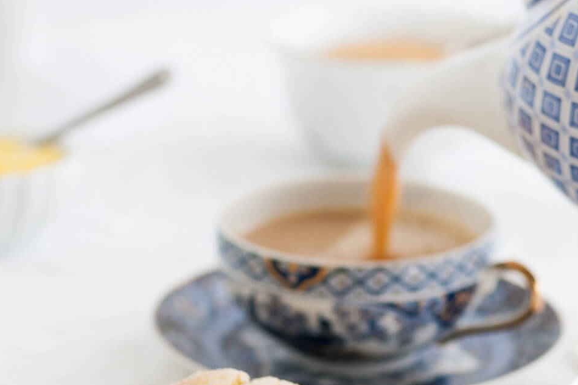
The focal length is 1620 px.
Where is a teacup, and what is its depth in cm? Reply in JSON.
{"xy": [364, 286], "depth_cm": 53.8}
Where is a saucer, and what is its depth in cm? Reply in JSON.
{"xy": [359, 381], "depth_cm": 55.5}
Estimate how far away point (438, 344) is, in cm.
57.3
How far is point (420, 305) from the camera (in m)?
0.541
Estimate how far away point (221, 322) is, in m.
0.594
